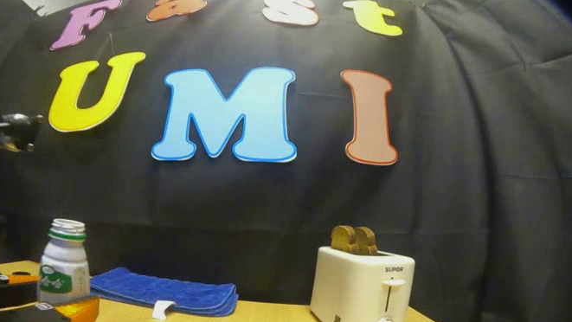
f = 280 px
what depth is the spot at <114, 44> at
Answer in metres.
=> I'd estimate 0.739 m.
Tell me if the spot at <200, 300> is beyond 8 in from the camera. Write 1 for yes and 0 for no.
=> 1
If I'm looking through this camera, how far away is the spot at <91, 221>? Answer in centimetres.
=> Roughly 56.4 cm.
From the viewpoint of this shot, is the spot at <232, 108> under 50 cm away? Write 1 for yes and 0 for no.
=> 0
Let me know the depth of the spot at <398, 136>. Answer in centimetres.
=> Around 71.0 cm.
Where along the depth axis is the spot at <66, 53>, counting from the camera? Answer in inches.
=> I'd say 27.5 in.
